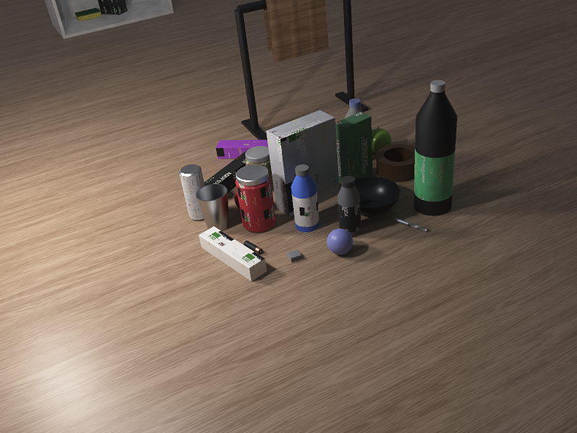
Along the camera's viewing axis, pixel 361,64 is 2.24 m out.
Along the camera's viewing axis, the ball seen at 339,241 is 1.29 m out.
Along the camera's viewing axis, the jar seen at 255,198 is 1.37 m out.
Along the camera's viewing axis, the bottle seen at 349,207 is 1.33 m out.
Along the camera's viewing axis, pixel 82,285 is 1.33 m out.
